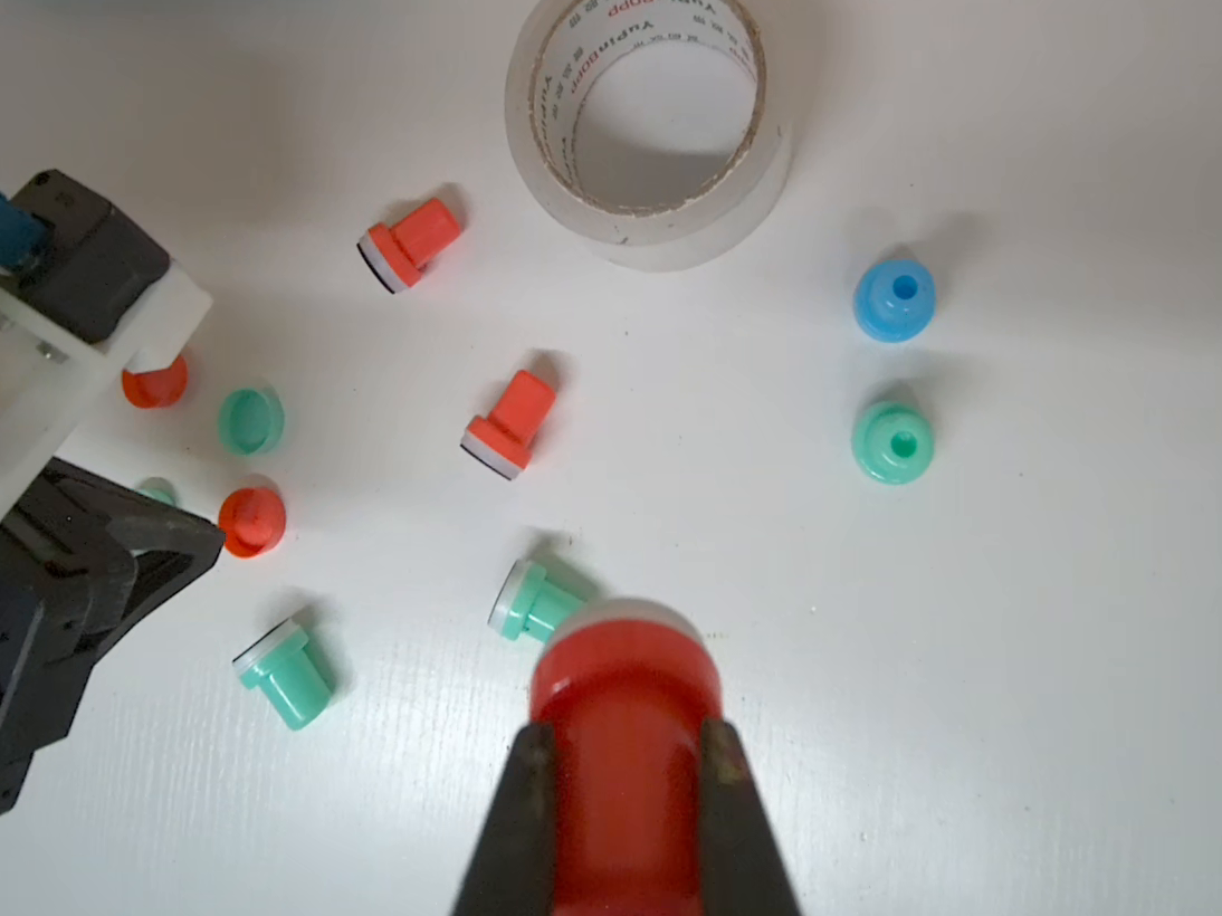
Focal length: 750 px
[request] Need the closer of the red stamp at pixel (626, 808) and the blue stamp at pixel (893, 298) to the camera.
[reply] the red stamp
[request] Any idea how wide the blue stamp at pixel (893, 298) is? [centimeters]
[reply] around 2.6 cm
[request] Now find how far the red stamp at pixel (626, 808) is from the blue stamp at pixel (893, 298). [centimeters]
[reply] around 19.2 cm
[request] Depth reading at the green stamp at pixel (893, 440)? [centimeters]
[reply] around 24.4 cm
